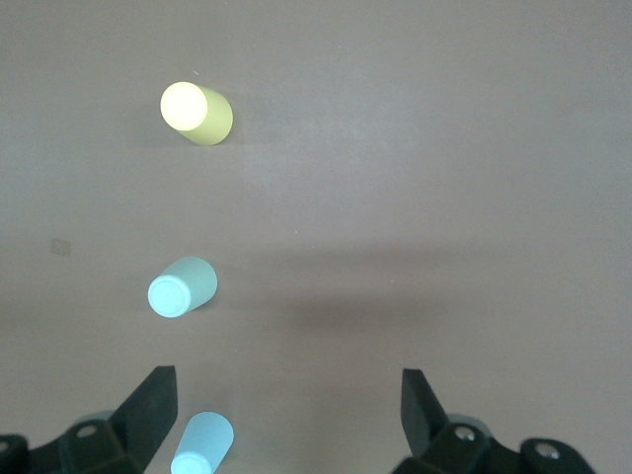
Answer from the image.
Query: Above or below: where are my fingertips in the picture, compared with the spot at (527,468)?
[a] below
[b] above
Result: [b] above
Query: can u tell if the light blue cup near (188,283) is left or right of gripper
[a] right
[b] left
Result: [b] left
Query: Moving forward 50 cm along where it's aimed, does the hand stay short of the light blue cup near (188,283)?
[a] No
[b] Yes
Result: [a] No
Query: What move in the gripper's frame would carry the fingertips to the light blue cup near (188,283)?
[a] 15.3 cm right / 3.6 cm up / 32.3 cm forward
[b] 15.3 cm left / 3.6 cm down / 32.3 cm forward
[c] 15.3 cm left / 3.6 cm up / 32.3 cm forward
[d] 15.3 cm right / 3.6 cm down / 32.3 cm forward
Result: [b] 15.3 cm left / 3.6 cm down / 32.3 cm forward
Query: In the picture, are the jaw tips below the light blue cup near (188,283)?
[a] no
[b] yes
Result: [b] yes
